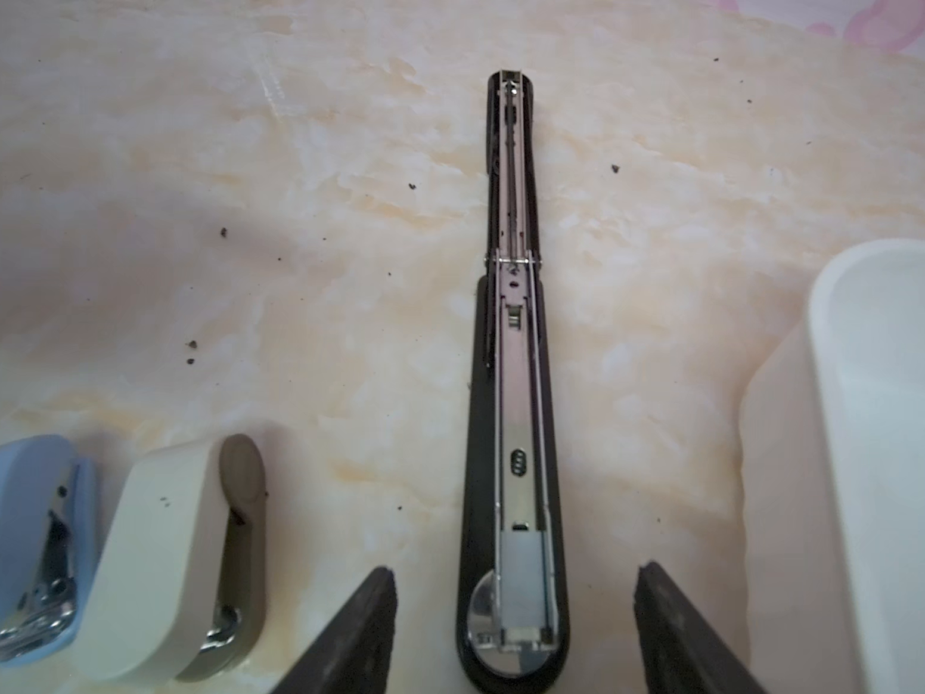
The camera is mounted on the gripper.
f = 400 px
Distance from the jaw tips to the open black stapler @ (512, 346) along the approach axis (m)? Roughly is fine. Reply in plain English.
The open black stapler @ (512, 346) lies ahead of the gripper tips, along the gripper axis, by 0.07 m.
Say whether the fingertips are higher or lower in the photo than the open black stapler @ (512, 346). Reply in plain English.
The fingertips are lower in the photo.
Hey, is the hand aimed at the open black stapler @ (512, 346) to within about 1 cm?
No.
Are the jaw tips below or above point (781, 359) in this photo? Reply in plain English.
In the photo, the jaw tips are below point (781, 359).
